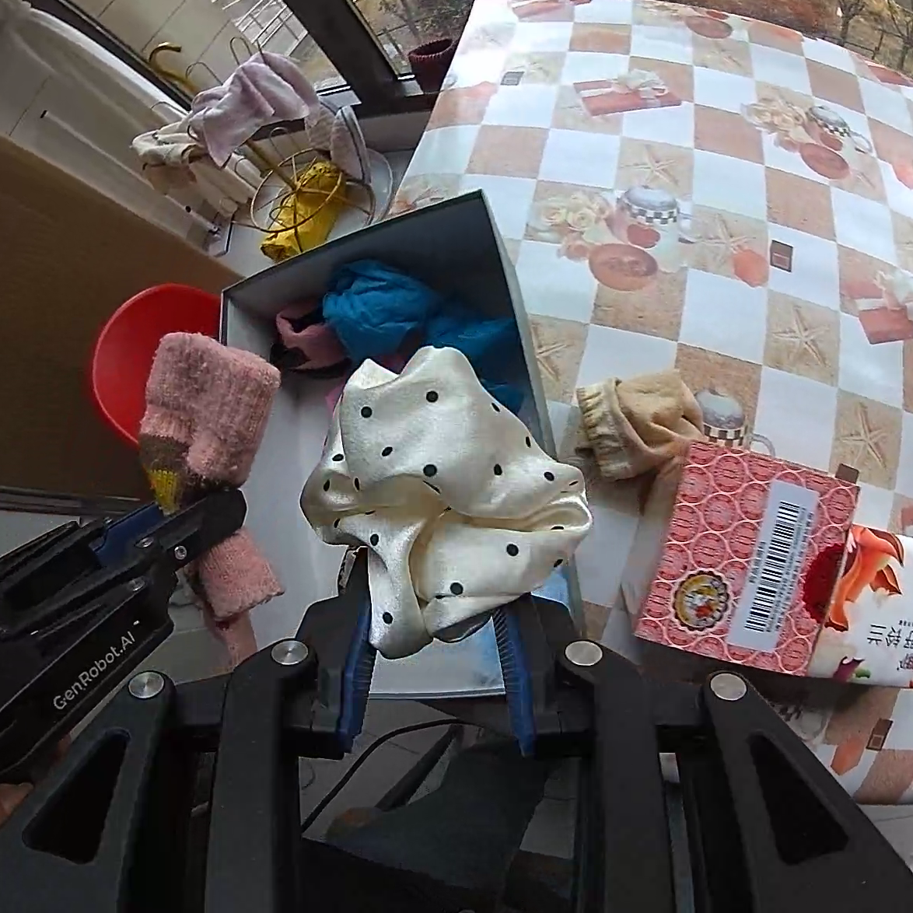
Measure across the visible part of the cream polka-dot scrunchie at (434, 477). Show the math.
True size ≈ 5.5 cm
Edges: (332, 415), (515, 597)
Apparent size = √((515 - 332)² + (597 - 415)²) = 258 px
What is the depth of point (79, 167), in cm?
80.5
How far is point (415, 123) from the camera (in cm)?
98.5
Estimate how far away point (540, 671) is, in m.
0.076
